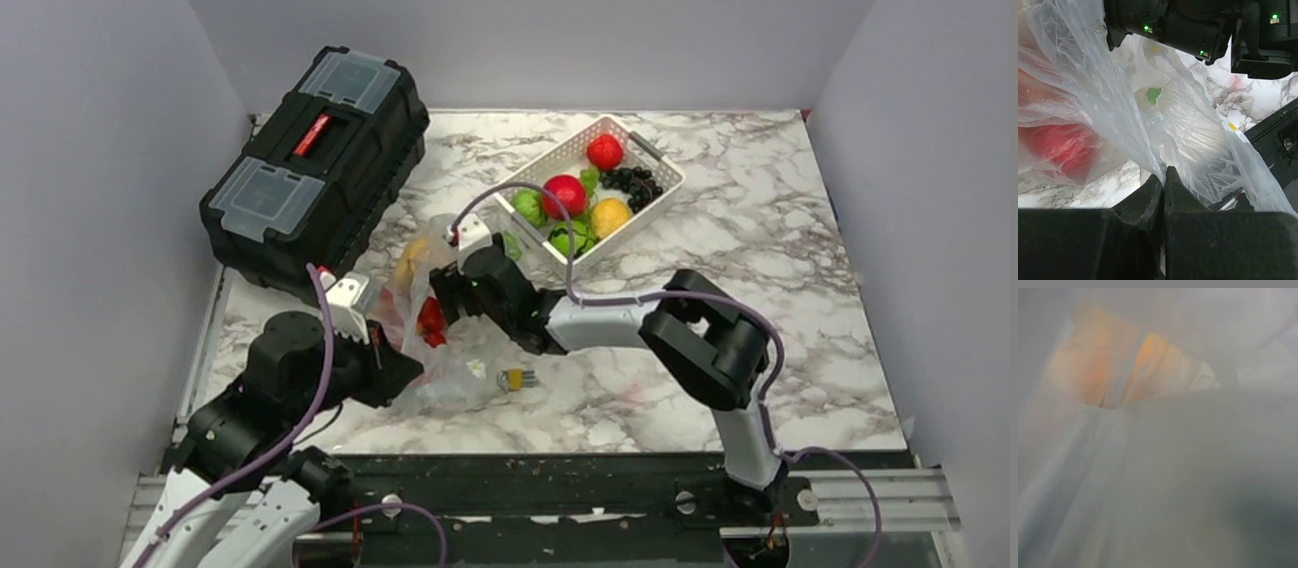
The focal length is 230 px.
[request] Okay, pixel <1284, 149> versus the red fruit at <1057, 145>: which one's closer to the camera?
[reply] red fruit at <1057, 145>
[request] Okay, pixel <1197, 201> versus pixel <1191, 36>: which one's closer to the camera?
[reply] pixel <1197, 201>
[request] Okay, pixel <1140, 269> versus pixel <1262, 22>: which one's closer to the camera?
[reply] pixel <1140, 269>
[request] Okay, pixel <1222, 69> versus pixel <1182, 206>: which one's closer to the camera?
[reply] pixel <1182, 206>
[request] How far would I have to move to get from the red fruit at <1057, 145> to pixel <1262, 22> in a straight line in centimeters?
[reply] 26
